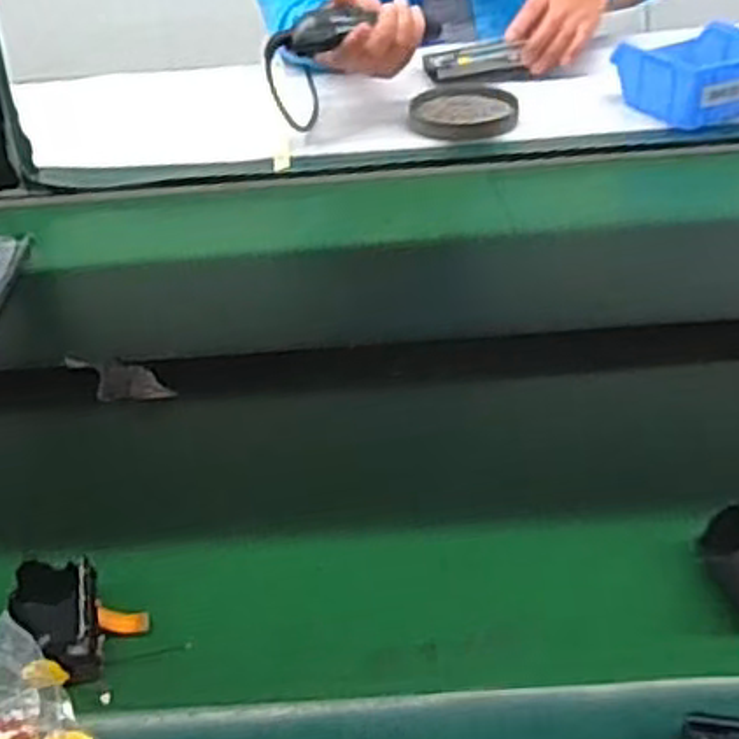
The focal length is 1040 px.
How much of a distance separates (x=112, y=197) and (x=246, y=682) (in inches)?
25.18

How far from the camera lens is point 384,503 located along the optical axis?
2.716 feet

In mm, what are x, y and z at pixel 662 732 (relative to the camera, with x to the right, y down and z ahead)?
(140, 177, 511)

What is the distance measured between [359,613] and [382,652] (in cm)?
3.8

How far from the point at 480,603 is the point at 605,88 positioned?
0.752m

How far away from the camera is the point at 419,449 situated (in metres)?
0.836

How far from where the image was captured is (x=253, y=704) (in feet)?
1.760

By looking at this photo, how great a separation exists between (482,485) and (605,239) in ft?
0.954

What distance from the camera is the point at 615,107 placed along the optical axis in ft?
3.818

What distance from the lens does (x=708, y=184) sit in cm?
105.5

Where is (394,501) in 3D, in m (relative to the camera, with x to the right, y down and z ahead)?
(0.018, 0.107, 0.830)

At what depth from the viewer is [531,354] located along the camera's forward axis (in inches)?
33.56

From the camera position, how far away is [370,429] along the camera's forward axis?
2.705 ft

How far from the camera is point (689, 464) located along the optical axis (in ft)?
2.837

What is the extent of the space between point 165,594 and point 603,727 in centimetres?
26.0

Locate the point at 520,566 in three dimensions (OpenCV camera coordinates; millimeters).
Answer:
(90, 122, 640)

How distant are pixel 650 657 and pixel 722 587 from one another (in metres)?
0.067

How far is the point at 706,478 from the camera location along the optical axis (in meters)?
0.866
